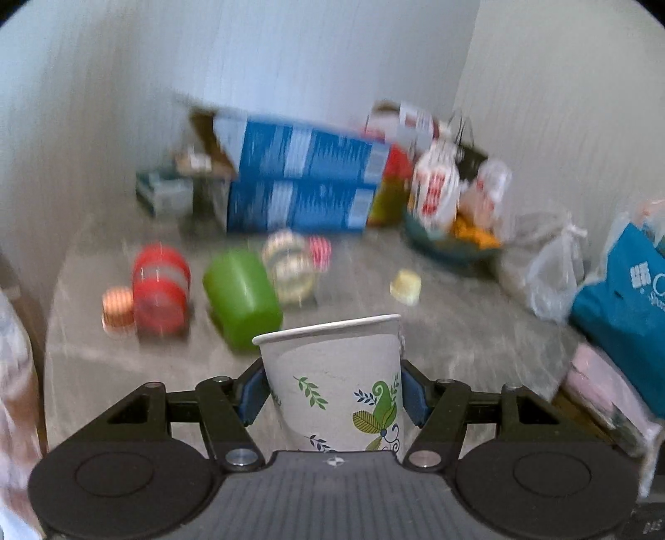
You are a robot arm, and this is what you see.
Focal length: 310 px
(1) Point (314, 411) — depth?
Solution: 11 centimetres
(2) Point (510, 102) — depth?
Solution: 74 centimetres
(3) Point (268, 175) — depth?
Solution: 46 centimetres
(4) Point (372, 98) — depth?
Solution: 74 centimetres
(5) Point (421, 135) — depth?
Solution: 76 centimetres
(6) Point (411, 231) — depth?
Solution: 60 centimetres
